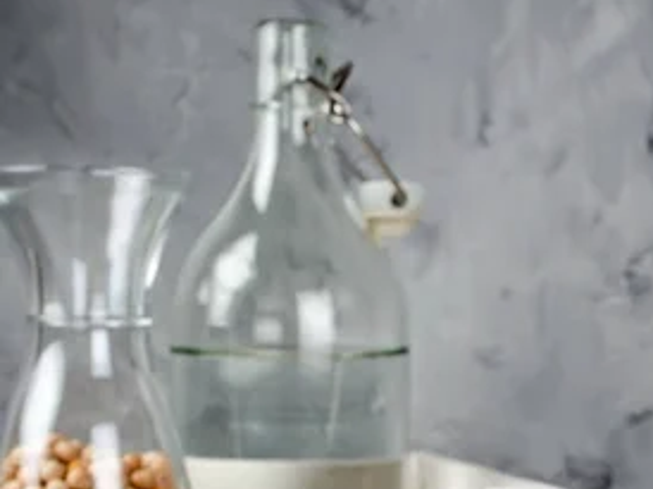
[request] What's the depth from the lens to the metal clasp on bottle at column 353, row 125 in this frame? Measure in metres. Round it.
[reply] 1.10 metres
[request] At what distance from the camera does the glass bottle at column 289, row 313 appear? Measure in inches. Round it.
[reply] 42 inches
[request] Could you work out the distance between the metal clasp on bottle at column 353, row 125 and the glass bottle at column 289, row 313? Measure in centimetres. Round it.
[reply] 8 centimetres
